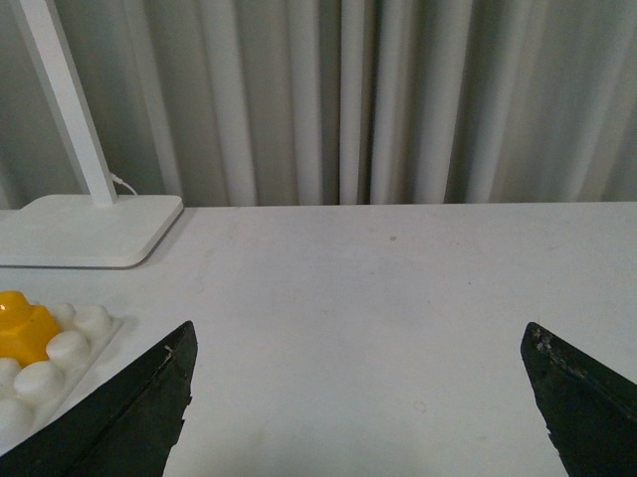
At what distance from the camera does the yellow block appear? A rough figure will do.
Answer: about 12 inches
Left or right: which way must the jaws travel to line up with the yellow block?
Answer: left
